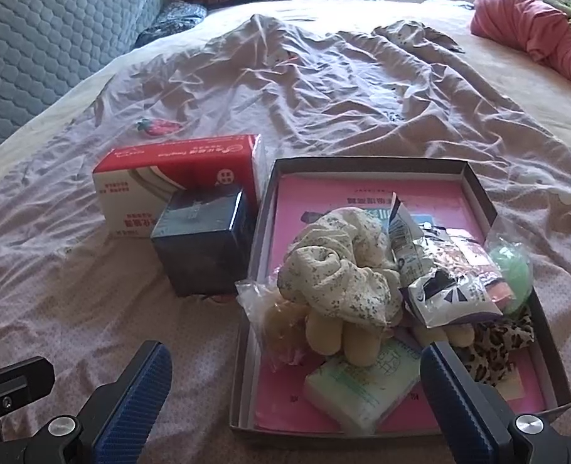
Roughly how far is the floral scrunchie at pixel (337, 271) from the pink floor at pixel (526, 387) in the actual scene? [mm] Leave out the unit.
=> 179
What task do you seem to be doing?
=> I seem to be sorting or picking up small items in an open box on a bed, though nothing is clearly held yet.
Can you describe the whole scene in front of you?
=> An open, shallow box with a pink inside sits on a rumpled, pale mauve bed sheet, holding a cream patterned fabric bundle, plastic-wrapped packets, a pale green pack and some leopard-print fabric. To its left are a red and white box and a dark cube-shaped box. Part of a grey quilted surface shows at the top left, and something pinkish-red is at the top right.
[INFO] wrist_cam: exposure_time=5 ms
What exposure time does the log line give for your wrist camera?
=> The log line gives an exposure time of 5 ms.
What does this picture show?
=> It shows an open box of assorted small items on a rumpled bed sheet, with a red and white box and a dark cube-shaped box beside it and gripper parts along the bottom edge.
